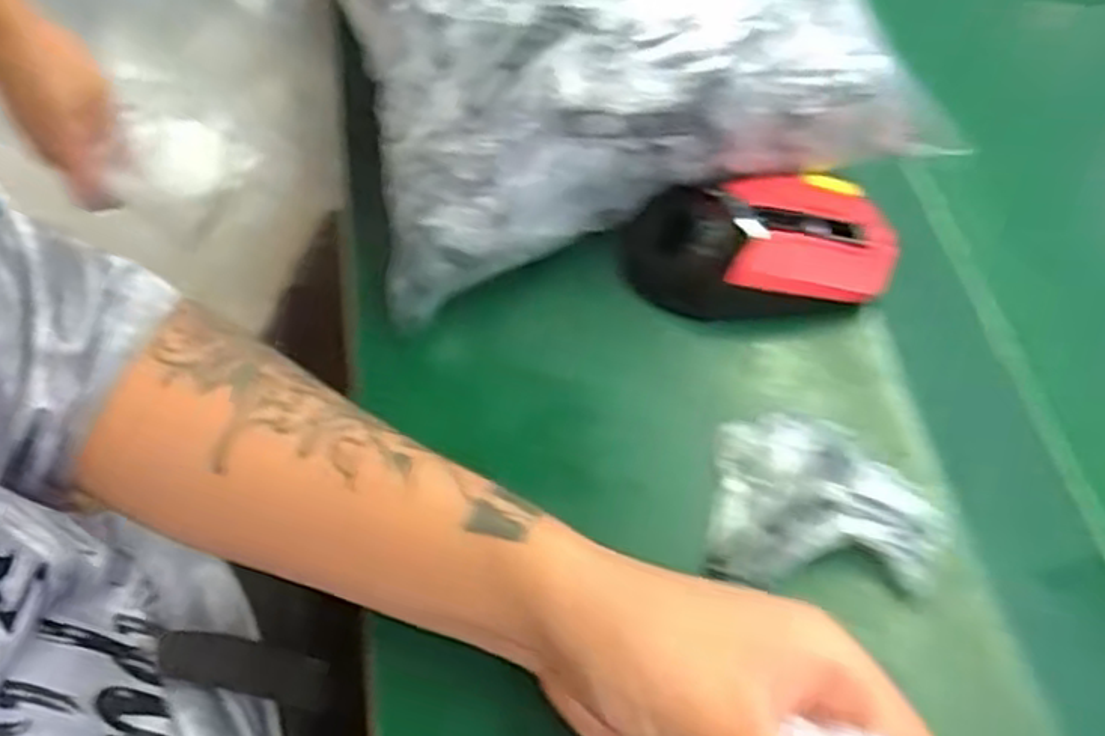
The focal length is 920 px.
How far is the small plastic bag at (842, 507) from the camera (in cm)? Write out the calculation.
Edge pixels: (707, 522), (946, 522)
Actual span: about 10.0 cm
Span in pixels = 946 - 707 = 239 px
Depth = focal length * actual span / span in pixels = 920 * 10.0 / 239 = 38.5 cm
